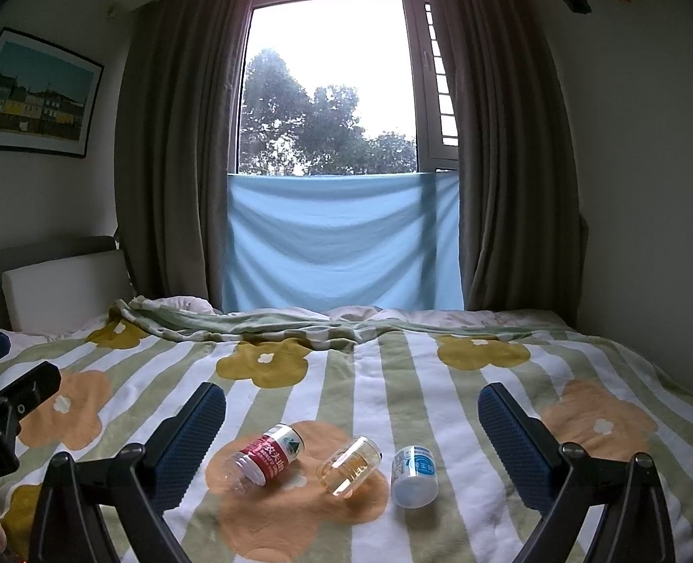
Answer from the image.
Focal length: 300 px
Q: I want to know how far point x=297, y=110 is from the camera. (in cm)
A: 125.6 cm
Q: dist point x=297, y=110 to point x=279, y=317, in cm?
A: 98.7 cm
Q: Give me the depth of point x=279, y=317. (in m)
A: 0.915 m
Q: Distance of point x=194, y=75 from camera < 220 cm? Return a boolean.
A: true
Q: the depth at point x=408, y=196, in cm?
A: 126.2 cm
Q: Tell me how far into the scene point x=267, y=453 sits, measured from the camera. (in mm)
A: 361 mm
